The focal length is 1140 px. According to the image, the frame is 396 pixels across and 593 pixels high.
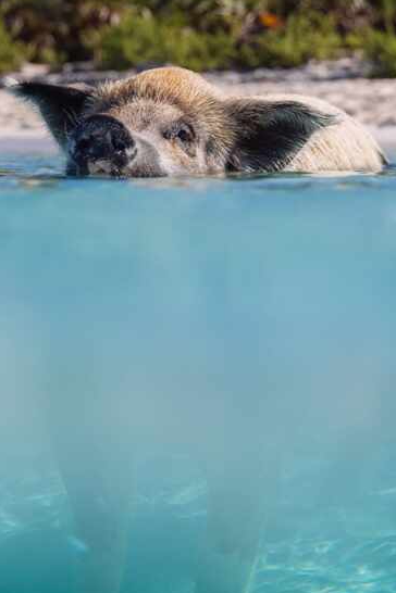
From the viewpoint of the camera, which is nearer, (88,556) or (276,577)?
(88,556)

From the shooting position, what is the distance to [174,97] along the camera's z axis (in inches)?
253

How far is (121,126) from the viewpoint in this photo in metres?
5.64

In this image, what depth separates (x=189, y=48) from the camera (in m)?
30.6

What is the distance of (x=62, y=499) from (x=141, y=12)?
40709mm

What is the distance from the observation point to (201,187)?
6.18m

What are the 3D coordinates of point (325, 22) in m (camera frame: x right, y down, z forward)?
(4.12, -8.87, 36.30)

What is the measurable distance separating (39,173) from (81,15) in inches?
1666

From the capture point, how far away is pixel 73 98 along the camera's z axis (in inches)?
252

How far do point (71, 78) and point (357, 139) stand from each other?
81.4 feet

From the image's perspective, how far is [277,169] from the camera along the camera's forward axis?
6585mm

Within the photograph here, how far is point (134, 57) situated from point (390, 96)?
627 inches

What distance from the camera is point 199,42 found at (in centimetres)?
3132

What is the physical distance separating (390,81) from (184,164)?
628 inches

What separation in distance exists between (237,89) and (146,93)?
679 inches

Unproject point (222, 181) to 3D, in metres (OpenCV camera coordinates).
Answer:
(0.14, -0.64, 6.29)

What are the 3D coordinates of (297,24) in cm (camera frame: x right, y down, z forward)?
(290, -795, 3283)

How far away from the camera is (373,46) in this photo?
80.2ft

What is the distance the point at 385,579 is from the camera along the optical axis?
6.01m
